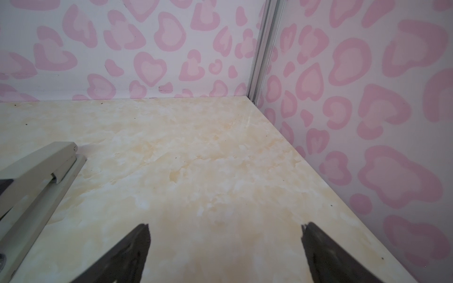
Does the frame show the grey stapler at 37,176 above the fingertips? yes
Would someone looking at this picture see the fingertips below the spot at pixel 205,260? no
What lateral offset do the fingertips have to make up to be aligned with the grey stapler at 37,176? 19.4 cm left
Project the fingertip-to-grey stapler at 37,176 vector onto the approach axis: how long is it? 7.3 cm
